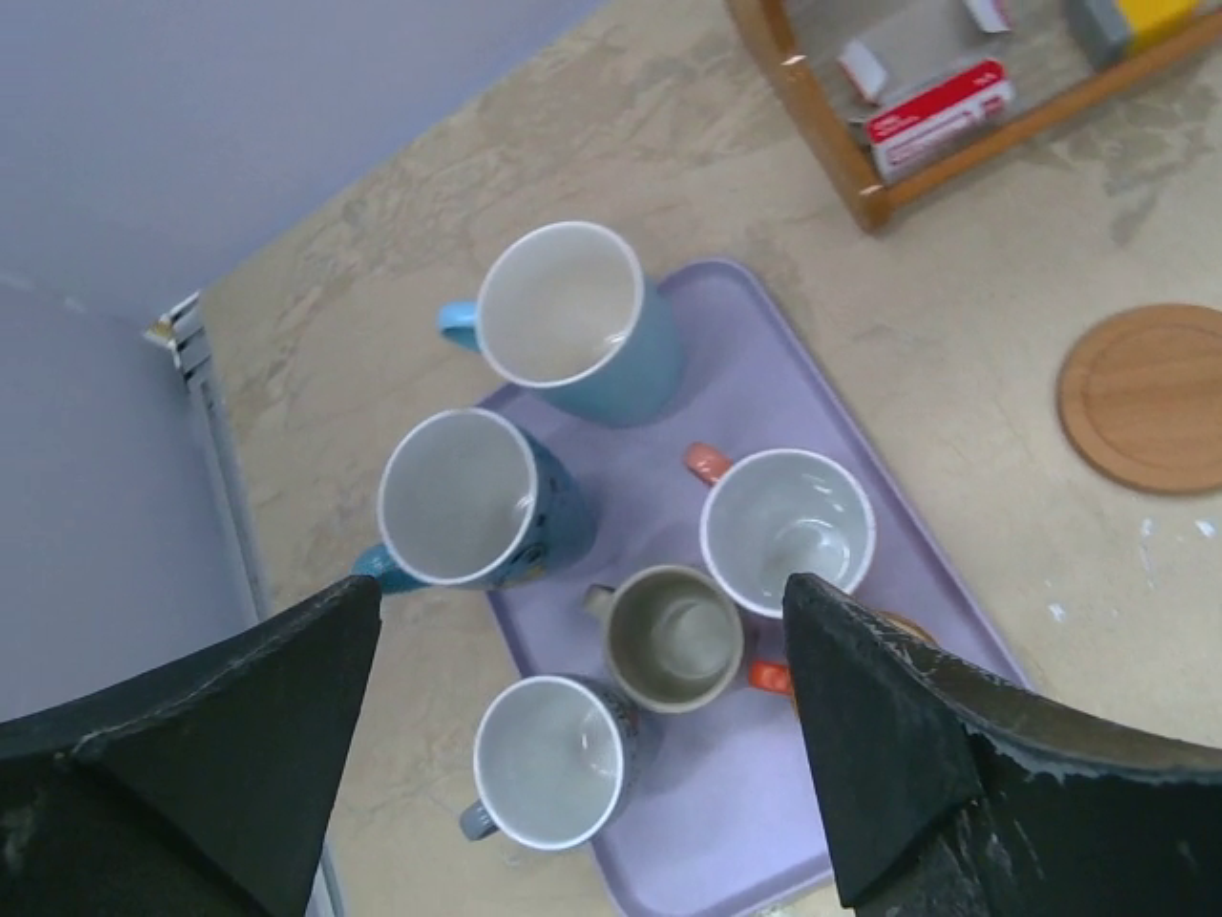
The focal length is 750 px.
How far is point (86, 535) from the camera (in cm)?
46.0
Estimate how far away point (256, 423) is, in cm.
53.4
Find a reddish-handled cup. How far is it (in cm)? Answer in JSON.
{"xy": [787, 526], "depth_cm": 37.5}
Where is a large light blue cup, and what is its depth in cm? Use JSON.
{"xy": [575, 316], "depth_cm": 39.4}
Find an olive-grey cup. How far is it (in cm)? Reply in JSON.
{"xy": [673, 637], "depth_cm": 38.6}
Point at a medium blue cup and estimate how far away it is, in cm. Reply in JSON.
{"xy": [550, 763], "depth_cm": 34.7}
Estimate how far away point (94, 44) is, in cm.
42.1
